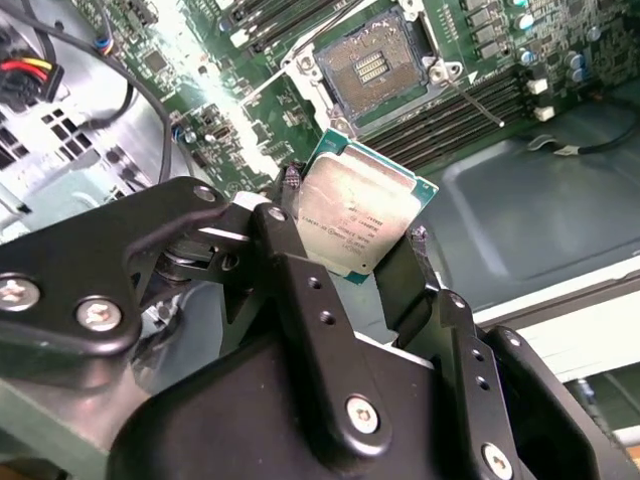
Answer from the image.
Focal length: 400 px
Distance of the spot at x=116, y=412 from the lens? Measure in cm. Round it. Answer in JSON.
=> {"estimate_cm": 6}
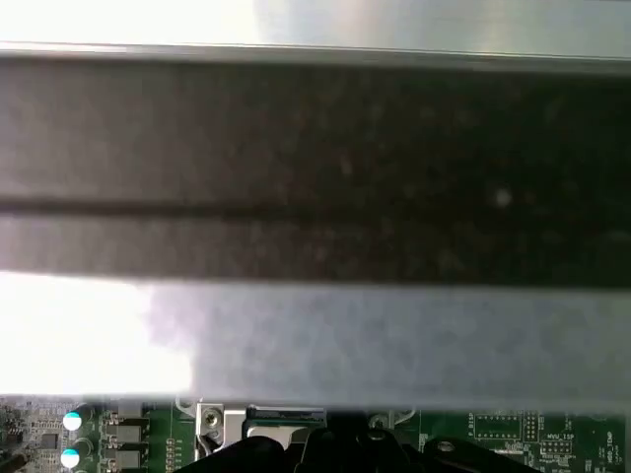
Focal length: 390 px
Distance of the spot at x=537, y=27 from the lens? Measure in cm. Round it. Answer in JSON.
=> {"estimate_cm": 20}
